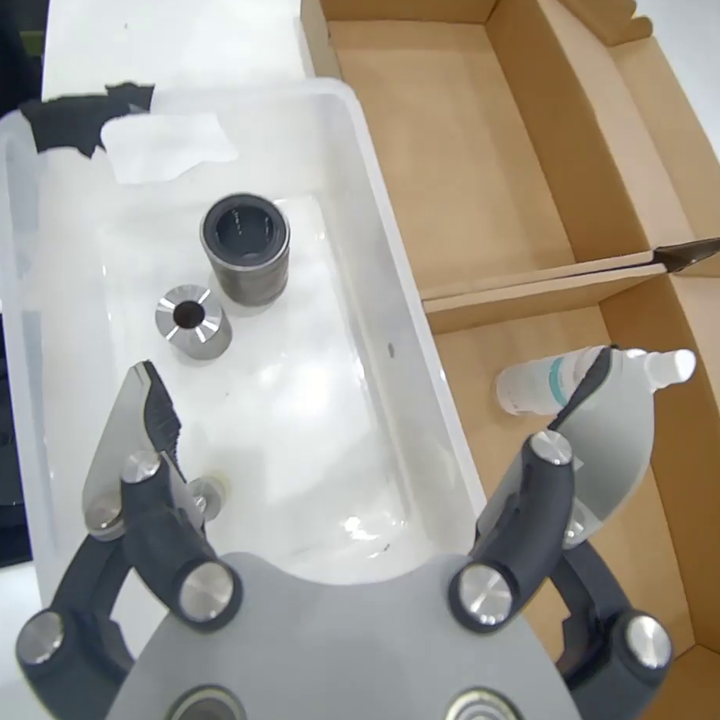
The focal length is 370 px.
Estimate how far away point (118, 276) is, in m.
0.27
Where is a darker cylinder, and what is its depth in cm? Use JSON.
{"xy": [241, 234], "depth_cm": 23.6}
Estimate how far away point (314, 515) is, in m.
0.26
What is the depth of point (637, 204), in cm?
28.4
